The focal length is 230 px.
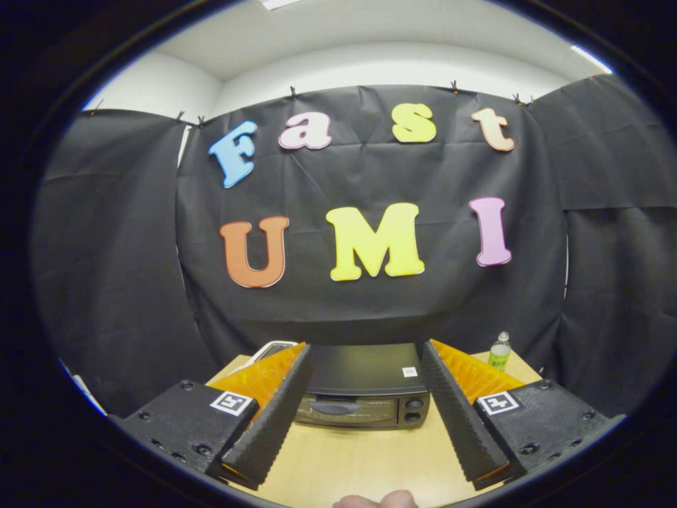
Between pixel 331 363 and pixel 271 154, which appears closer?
pixel 331 363

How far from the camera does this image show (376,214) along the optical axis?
2.734ft

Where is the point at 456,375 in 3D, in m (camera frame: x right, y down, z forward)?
(0.059, 0.073, 0.089)

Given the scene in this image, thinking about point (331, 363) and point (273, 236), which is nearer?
point (331, 363)

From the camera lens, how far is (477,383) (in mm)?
75

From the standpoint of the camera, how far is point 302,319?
84.4cm

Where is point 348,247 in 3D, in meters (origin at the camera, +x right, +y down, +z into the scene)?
(0.035, -0.029, 0.846)

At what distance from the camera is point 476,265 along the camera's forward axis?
2.505 ft

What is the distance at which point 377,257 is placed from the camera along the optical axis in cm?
83.1

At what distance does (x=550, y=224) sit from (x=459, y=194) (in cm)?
51.2

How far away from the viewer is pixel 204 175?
0.904m

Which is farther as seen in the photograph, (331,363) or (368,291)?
(368,291)

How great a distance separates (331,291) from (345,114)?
2.857 feet

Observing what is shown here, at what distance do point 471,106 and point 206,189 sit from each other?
1.380 meters

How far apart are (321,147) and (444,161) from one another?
0.514 metres

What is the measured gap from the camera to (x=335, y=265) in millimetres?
847

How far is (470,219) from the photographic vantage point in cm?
77.1

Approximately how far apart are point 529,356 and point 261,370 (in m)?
1.252

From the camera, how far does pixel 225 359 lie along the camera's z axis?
2.887 feet

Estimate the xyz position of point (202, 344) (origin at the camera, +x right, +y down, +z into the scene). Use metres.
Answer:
(-0.675, 0.483, 0.855)

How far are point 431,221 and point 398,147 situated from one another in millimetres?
373
